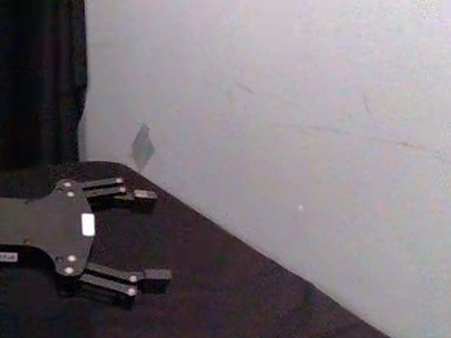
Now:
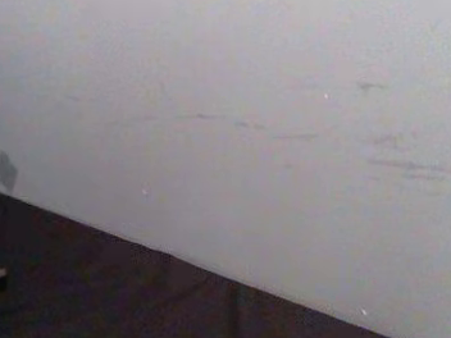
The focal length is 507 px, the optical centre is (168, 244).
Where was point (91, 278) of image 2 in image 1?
[222, 288]
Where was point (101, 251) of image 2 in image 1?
[234, 260]
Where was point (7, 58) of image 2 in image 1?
[179, 30]
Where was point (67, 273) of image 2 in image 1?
[196, 275]
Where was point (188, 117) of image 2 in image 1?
[388, 141]
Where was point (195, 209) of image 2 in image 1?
[359, 244]
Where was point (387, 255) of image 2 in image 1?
out of view
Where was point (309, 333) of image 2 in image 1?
out of view
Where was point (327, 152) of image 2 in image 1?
out of view
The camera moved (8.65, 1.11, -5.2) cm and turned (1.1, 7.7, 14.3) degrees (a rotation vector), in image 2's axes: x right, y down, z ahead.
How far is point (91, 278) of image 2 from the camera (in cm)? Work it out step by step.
Same point in image 1: (222, 288)
Lens distortion: small
Without the rotation = (222, 288) rotated by (-1.1, -7.7, -14.3) degrees = (165, 291)
Shift in x = 165 - 91 = 74 px
Pixels from centre = 165 - 168 = -3 px
Depth = (focal length · move right - pixels from centre · move ahead) / shift = (507 · 8.65 - (-3) · (-5.2)) / 74 = (4385.55 - 15.6) / 74 = 4369.95 / 74 = 59.1 cm
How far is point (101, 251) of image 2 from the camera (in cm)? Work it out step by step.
Same point in image 1: (234, 260)
Lens distortion: small
Without the rotation = (234, 260) rotated by (-1.1, -7.7, -14.3) degrees = (169, 261)
Shift in x = 169 - 101 = 68 px
Pixels from centre = 169 - 168 = 1 px
Depth = (focal length · move right - pixels from centre · move ahead) / shift = (507 · 8.65 - 1 · (-5.2)) / 68 = (4385.55 - (-5.2)) / 68 = 4390.75 / 68 = 64.6 cm
